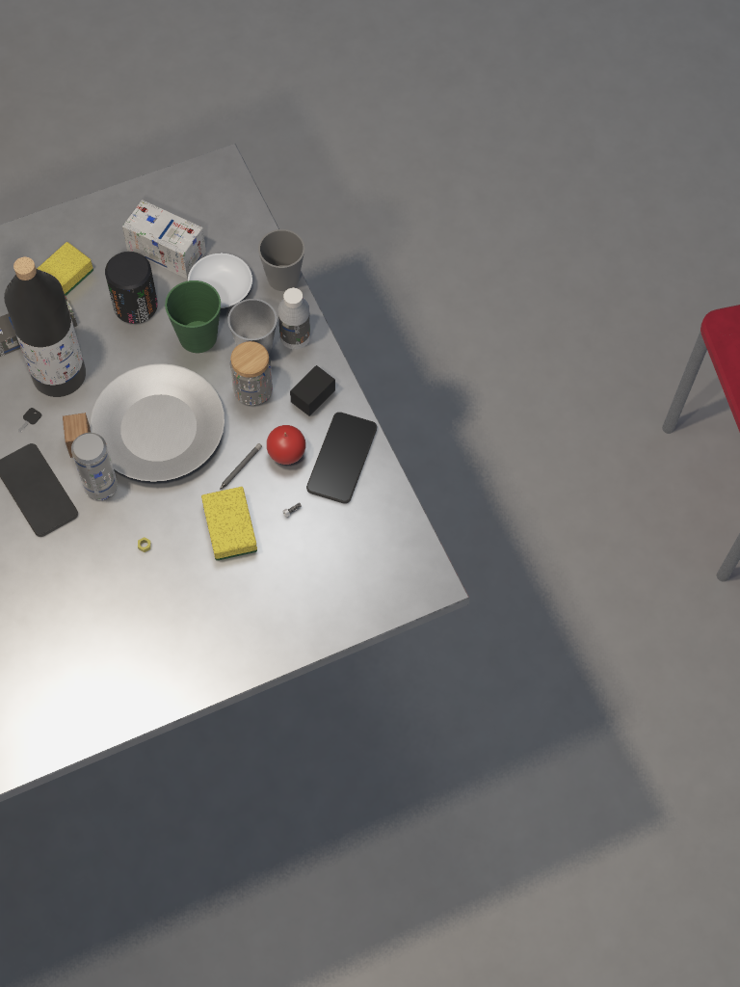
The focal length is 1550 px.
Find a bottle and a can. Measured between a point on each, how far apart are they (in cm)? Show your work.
Bottle: pixel (294, 320), depth ≈ 247.7 cm
Can: pixel (131, 287), depth ≈ 247.4 cm
Offset across the image ≈ 26.6 cm
Depth offset = 247.7 − 247.4 = 0.3 cm
Straight-line distance = √(offset across the image² + depth offset²) = √(26.6² + 0.3²) = 26.6 cm
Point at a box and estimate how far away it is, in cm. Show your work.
Location: (164, 238)
Edges: (127, 221), (202, 256)
Span in pixels = √((202 − 127)² + (256 − 221)²) = 83 px
Physical span ≈ 13.7 cm
Depth = focal length × physical span / span in pixels = 1550 × 13.7 / 83 = 255.8 cm
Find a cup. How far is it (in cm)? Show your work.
Location: (281, 258)
Edges: (281, 229), (281, 290)
Span in pixels = 290 − 229 = 61 px
Physical span ≈ 10.0 cm
Depth = focal length × physical span / span in pixels = 1550 × 10.0 / 61 = 254.1 cm
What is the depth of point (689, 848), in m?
3.153
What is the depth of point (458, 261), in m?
3.769
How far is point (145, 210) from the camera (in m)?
2.584
